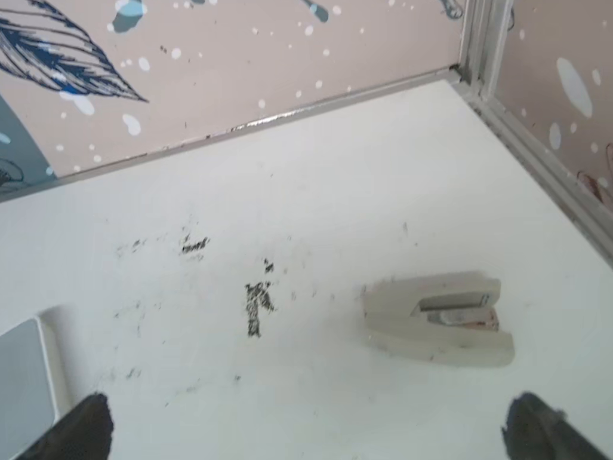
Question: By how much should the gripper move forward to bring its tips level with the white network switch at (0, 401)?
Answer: 5.2 inches

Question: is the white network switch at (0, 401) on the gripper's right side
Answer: No

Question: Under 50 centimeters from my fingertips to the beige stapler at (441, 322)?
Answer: Yes

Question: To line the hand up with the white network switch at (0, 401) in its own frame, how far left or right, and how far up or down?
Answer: 8.7 inches to the left; 6.8 inches down

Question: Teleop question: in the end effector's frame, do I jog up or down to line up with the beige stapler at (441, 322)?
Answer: Down

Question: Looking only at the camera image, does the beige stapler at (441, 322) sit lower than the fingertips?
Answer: No

